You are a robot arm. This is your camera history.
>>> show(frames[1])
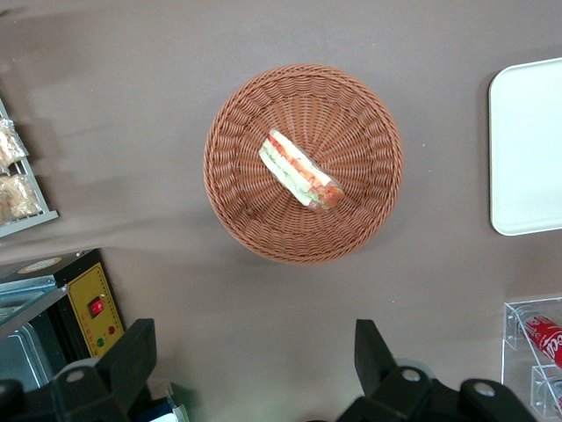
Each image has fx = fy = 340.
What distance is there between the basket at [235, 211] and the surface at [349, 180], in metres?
0.189
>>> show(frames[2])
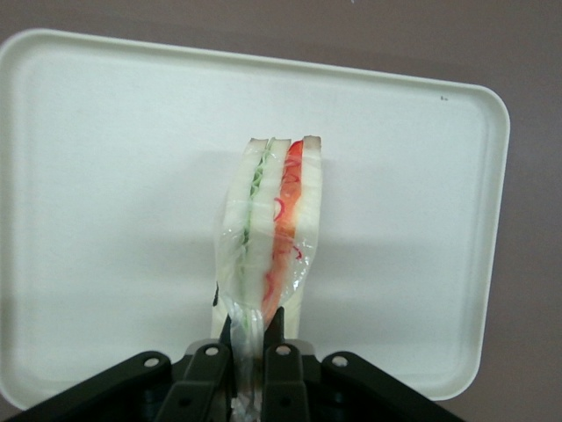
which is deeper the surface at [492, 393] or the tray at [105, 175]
surface at [492, 393]
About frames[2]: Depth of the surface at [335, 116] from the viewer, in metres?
0.263
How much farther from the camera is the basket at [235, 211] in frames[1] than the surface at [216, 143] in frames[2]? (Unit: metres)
0.290
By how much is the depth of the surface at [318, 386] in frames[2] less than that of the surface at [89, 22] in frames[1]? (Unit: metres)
0.404
